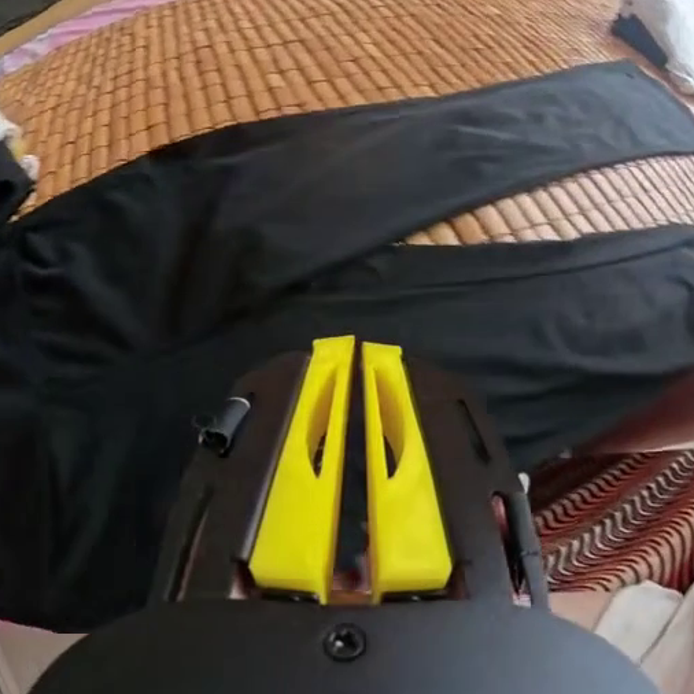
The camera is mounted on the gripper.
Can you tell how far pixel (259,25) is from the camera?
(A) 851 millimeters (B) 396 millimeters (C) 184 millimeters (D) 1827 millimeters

B

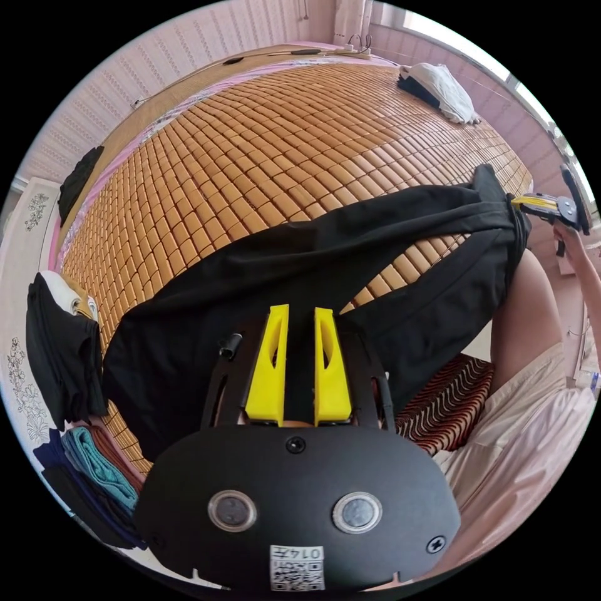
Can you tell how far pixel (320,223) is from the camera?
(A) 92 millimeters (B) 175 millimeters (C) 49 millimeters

B

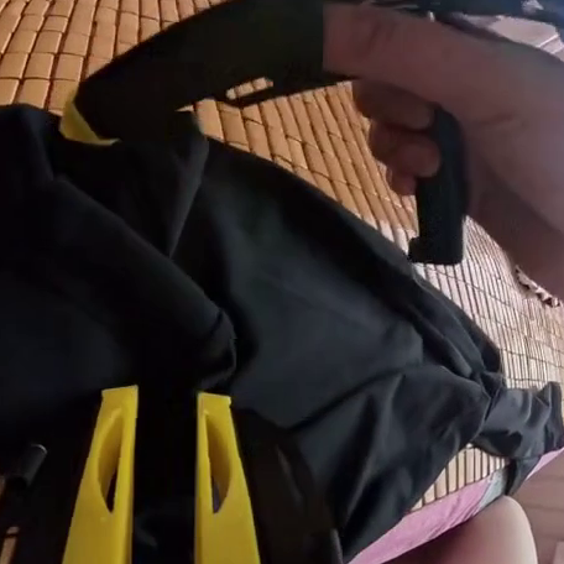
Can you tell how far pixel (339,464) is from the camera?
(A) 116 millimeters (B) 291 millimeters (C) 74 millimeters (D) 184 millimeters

D

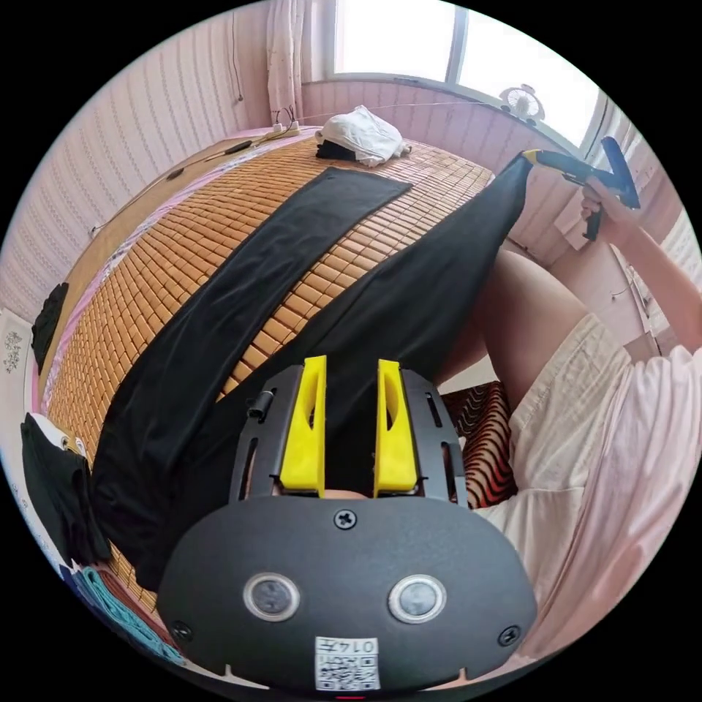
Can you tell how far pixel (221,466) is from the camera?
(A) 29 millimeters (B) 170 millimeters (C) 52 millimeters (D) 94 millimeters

B

